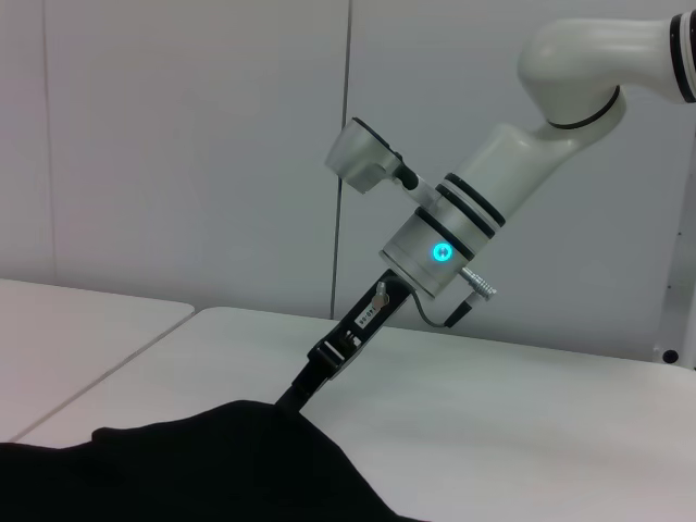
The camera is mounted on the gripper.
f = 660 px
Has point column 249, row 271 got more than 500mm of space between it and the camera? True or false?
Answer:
true
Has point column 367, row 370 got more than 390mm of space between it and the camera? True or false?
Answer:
true
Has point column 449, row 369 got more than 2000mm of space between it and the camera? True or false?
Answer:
false
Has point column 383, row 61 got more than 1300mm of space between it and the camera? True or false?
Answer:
false
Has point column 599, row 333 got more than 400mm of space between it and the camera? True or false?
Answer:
true
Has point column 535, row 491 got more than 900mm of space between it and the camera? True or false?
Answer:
false
